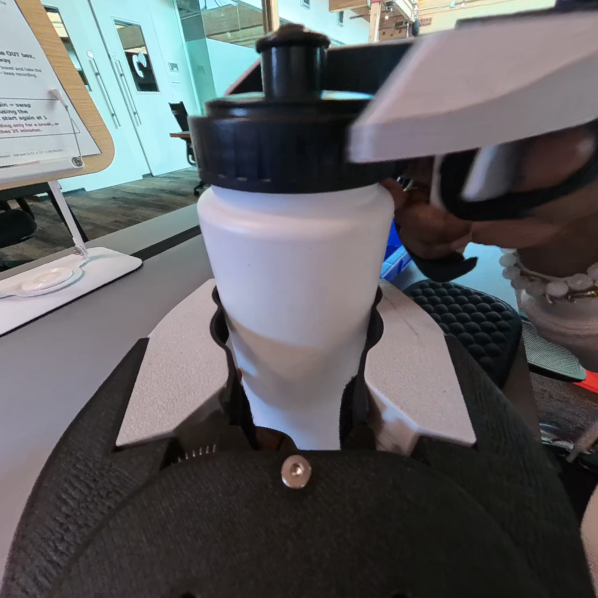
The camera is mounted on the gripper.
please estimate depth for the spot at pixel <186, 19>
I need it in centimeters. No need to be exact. That's 415 cm.
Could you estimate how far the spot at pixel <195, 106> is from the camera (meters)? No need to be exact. Estimated at 4.86 m.
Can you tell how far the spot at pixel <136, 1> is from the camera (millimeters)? Maybe 3663 mm.
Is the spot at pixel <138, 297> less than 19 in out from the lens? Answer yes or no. Yes
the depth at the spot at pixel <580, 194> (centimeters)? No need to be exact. I'd estimate 10 cm.
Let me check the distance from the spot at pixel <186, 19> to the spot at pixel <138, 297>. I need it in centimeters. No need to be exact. approx 619 cm
